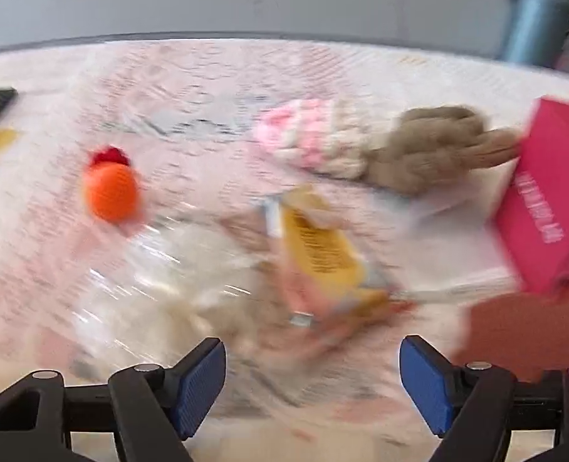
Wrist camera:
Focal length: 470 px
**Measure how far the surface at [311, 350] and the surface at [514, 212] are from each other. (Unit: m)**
0.185 m

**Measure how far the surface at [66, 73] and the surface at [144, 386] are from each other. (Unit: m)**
0.542 m

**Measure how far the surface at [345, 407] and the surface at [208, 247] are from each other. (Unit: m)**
0.114 m

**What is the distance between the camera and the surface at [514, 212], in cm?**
31.7 cm

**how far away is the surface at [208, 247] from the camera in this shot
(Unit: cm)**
25.2 cm

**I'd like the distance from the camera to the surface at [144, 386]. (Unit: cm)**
8.9 cm

